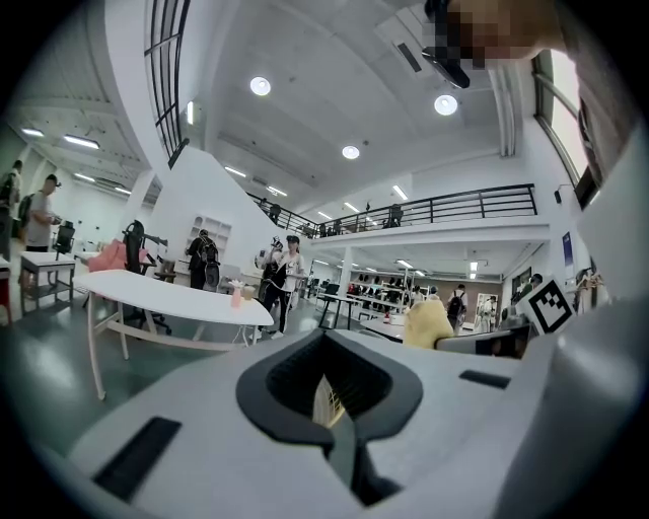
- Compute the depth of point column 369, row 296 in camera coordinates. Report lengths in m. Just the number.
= 4.963
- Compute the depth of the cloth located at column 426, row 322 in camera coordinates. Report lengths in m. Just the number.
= 0.192
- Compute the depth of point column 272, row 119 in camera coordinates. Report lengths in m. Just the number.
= 3.892
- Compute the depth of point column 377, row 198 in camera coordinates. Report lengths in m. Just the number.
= 5.746
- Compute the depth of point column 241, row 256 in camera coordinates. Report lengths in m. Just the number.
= 3.942
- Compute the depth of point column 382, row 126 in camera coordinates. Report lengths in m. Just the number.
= 3.765
